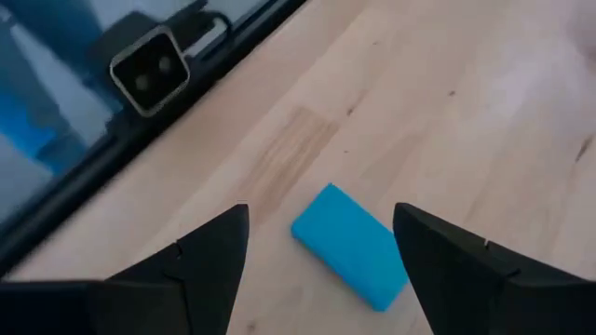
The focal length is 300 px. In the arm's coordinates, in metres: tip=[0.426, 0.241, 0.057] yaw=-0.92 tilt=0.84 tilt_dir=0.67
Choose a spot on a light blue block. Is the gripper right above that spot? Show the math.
Light blue block: pixel (336, 228)
Going straight down, the gripper lands at: (319, 248)
Offset right in the image ≈ 0.009 m
Offset up in the image ≈ 0.010 m
Image right, in the arm's axes = (cos(yaw), sin(yaw)) = (cos(-0.92), sin(-0.92)) = (0.606, -0.796)
Image up, in the arm's axes = (-sin(yaw), cos(yaw)) = (0.796, 0.606)
Move = offset right × image right + offset up × image up = 0.009 × (0.606, -0.796) + 0.010 × (0.796, 0.606) = (0.013, -0.001) m
Goal = tip + move = (0.426, 0.241) + (0.013, -0.001) = (0.439, 0.240) m
Distance to move = √(0.013² + (-0.001)²) = 0.013 m
Lined up (within 0.02 m)? 0.013 < 0.02, so yes
